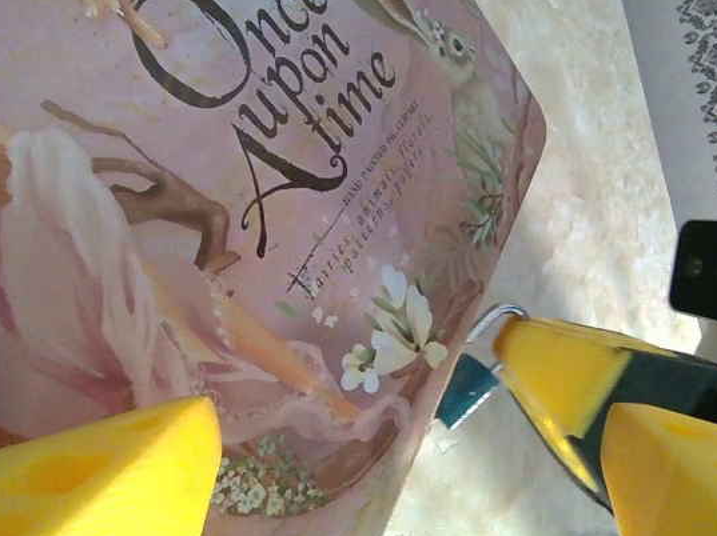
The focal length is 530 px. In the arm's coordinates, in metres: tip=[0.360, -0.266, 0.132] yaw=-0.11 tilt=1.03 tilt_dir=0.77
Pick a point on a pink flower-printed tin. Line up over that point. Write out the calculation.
Pink flower-printed tin: pixel (254, 179)
Spot straight below the gripper: (305, 418)
Offset right in the picture ≈ -0.018 m
Offset up in the picture ≈ 0.050 m
Picture right, in the arm's axes = (cos(yaw), sin(yaw)) = (cos(-0.11), sin(-0.11)) = (0.994, -0.110)
Picture up, in the arm's axes = (-sin(yaw), cos(yaw)) = (0.110, 0.994)
Move = offset right * picture right + offset up * picture up = -0.018 * (0.994, -0.110) + 0.050 * (0.110, 0.994) = (-0.012, 0.052) m
New position = tip + move = (0.360, -0.266) + (-0.012, 0.052) = (0.348, -0.214) m
Length of the move = sqrt((-0.012)^2 + 0.052^2) = 0.053 m
Already lined up (within 0.02 m)? 0.053 >= 0.02, so no
